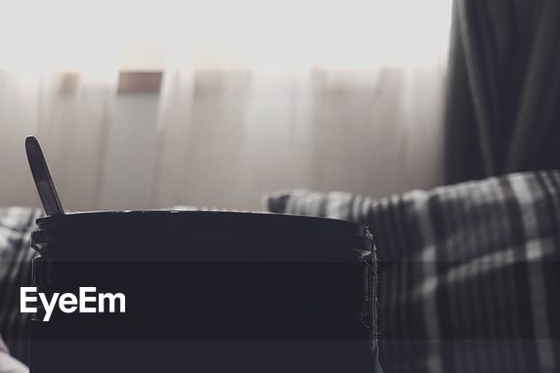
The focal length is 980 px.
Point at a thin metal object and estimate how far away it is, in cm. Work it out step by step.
Position in the image: (43, 178)
Endpoints: (27, 136), (56, 214)
Span in pixels = √((56 − 27)² + (214 − 136)²) = 83 px
True span ≈ 2.5 cm
Depth = focal length × true span ÷ span in pixels = 980 × 2.5 ÷ 83 = 29.5 cm
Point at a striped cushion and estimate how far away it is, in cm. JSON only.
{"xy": [522, 276], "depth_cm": 85.3}
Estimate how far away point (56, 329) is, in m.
0.292
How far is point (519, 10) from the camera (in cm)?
119.0
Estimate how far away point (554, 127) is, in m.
1.178
